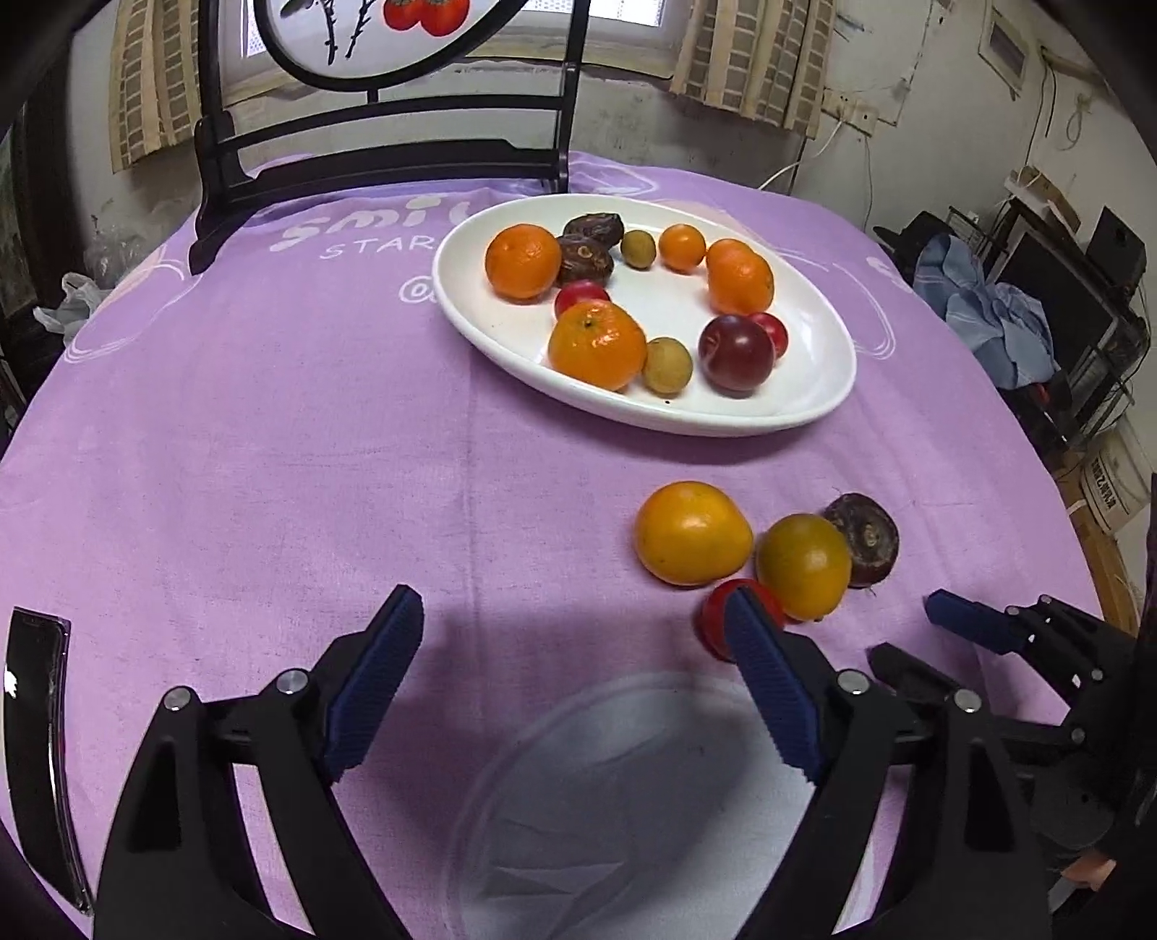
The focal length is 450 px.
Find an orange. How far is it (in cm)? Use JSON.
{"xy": [693, 536], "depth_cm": 13.8}
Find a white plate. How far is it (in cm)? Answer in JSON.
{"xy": [813, 377], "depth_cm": 22.6}
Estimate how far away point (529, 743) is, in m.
0.121
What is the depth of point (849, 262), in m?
0.366
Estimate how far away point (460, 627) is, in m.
0.140
